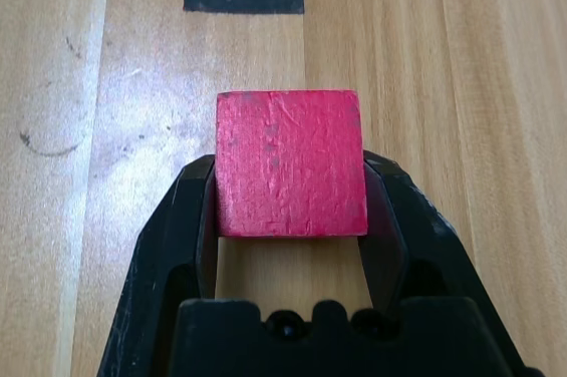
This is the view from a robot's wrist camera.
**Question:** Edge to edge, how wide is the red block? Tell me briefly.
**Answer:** The red block measures 0.039 m across.

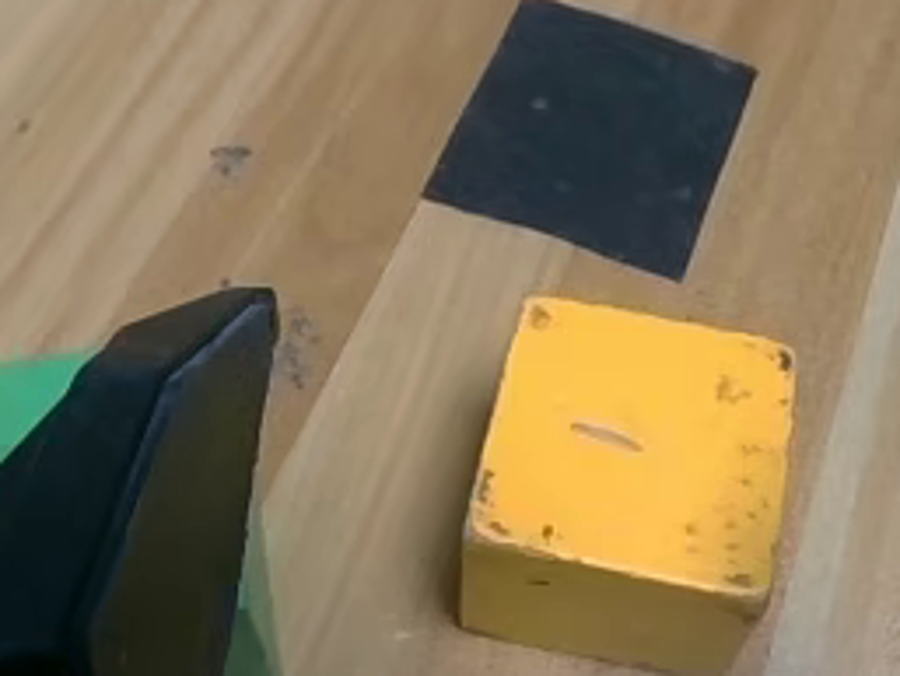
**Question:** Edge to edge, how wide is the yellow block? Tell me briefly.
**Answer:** The yellow block measures 0.038 m across.

